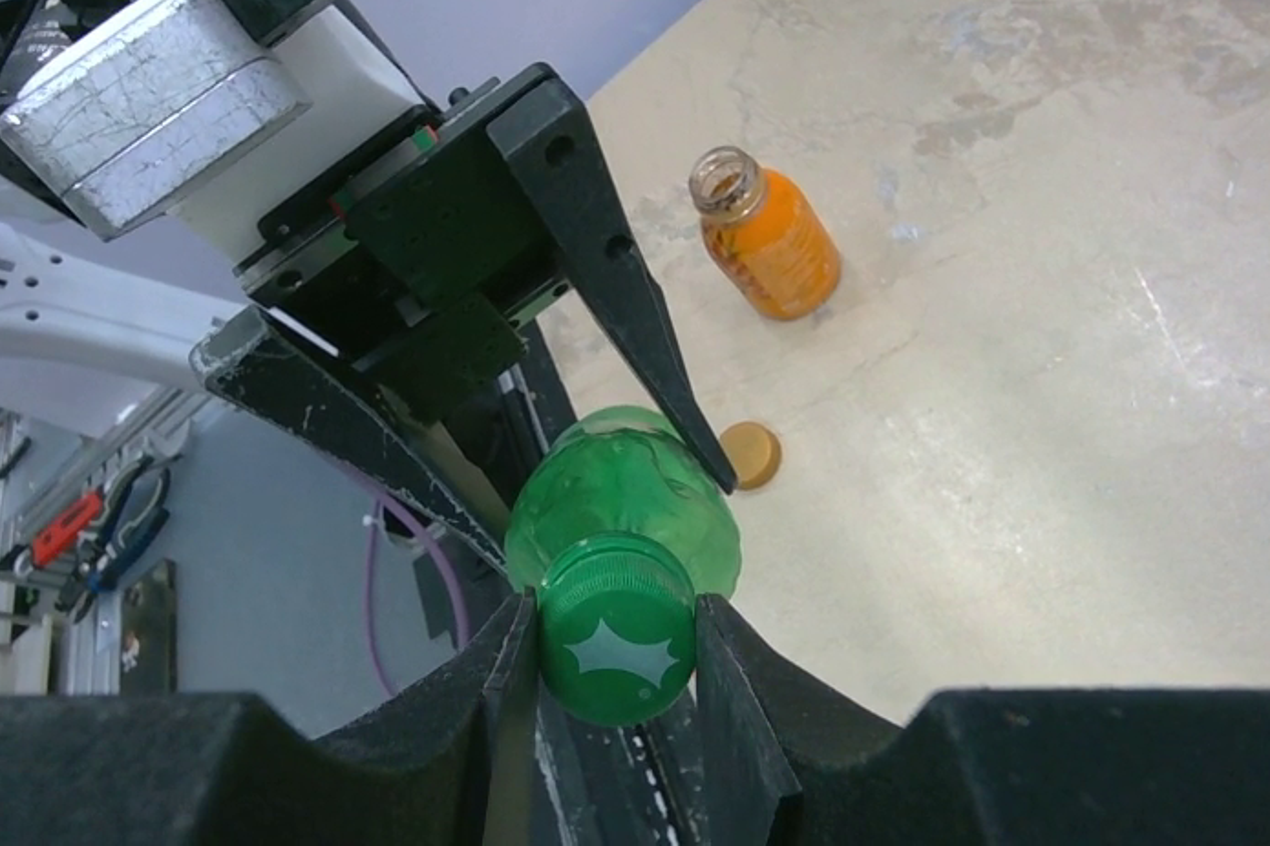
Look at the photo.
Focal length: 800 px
**Question:** If a depth map placed the bottle at 770,247 at the distance where the cap at 614,594 really is, would the mapped distance for the bottle at 770,247 be too high or too low?
**Answer:** too low

**Question:** Reading the picture upward from its lower edge, which comes last, the bottle at 770,247 or the cap at 614,594?
**Answer:** the bottle

